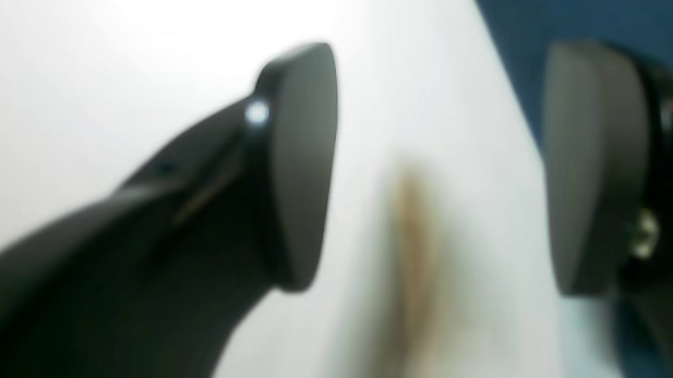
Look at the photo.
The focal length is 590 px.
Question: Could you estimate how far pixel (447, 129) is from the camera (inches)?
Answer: It's 5.3 inches away.

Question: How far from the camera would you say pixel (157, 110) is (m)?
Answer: That's 0.145 meters.

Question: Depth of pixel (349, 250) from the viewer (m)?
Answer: Depth: 0.137 meters.

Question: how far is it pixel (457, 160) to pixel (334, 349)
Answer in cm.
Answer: Close to 4.9 centimeters.

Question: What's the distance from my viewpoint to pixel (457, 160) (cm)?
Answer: Depth: 13.4 centimeters.

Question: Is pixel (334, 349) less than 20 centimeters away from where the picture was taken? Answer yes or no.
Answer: Yes

